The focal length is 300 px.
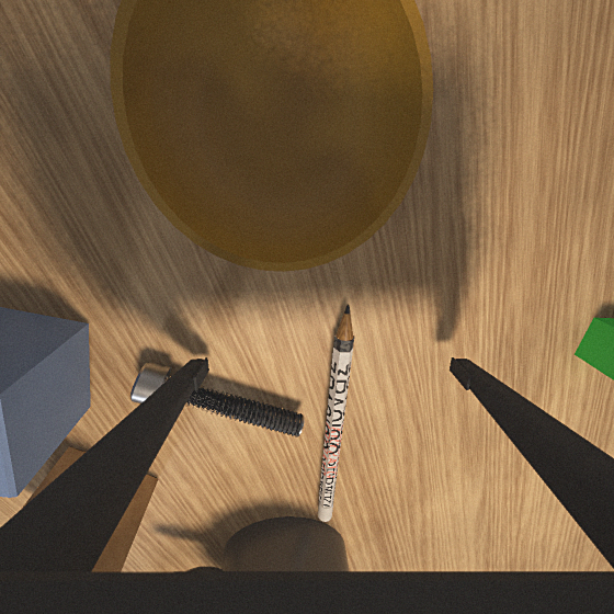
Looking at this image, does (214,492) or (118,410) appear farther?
(214,492)

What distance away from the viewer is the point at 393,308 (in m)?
0.140

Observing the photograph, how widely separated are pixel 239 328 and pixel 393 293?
2.83 inches

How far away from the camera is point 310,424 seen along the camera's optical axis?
16.7 centimetres

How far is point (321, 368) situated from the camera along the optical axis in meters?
0.152

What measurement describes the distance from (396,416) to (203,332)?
0.113 meters

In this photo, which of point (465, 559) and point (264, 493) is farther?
point (465, 559)

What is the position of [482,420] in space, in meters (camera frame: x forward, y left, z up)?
(0.175, -0.102, -0.065)

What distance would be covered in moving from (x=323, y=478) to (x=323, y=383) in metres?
0.064

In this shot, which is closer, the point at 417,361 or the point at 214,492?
the point at 417,361

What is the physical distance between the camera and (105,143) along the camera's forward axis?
10.5cm

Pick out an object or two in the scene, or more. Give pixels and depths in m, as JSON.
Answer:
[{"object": "pencil", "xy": [336, 413], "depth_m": 0.153}, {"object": "bowl", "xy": [273, 120], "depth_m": 0.102}, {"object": "bolt", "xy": [220, 402], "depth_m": 0.140}]

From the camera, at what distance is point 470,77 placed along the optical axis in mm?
104

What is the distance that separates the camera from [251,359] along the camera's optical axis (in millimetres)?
147

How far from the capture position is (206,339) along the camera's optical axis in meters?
0.141

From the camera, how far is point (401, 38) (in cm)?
8.1

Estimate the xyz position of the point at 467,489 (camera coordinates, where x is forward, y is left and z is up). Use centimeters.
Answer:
(20.1, -10.7, -12.1)

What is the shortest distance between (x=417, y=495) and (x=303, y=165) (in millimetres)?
211
